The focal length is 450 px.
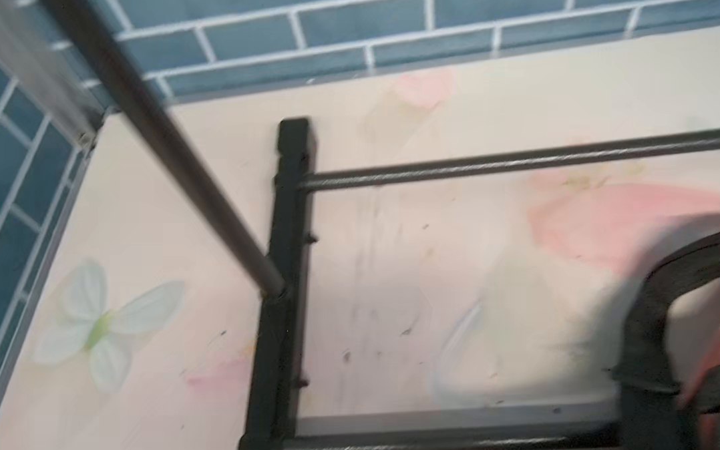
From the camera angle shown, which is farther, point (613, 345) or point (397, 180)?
point (397, 180)

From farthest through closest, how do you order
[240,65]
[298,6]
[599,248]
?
[240,65] > [298,6] > [599,248]

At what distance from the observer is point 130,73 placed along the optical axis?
0.163 meters

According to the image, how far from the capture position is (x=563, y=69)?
0.385 metres

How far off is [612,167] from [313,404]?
0.260m

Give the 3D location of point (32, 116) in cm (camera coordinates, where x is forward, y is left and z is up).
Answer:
(43.9, 29.9, 9.1)

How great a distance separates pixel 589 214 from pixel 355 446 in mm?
211

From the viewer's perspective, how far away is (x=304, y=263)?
0.312 metres

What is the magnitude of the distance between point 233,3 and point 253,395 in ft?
0.925

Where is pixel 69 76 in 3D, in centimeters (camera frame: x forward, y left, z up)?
(41.4, 24.9, 11.8)

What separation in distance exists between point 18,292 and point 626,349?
479 mm

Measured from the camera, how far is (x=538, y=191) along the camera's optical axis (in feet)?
1.047

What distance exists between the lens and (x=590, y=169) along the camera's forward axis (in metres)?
0.323

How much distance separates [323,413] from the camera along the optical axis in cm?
26.0

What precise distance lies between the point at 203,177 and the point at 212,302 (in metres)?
0.138

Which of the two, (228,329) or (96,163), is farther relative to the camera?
(96,163)

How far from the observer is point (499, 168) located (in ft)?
1.103

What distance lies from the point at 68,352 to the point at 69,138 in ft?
0.746

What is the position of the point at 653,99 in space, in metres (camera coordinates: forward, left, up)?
(0.352, -0.233, 0.091)

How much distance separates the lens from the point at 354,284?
303 millimetres

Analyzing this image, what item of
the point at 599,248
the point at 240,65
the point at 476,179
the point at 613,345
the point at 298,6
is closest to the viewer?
the point at 613,345

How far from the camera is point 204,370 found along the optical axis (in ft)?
0.948

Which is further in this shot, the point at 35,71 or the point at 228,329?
the point at 35,71
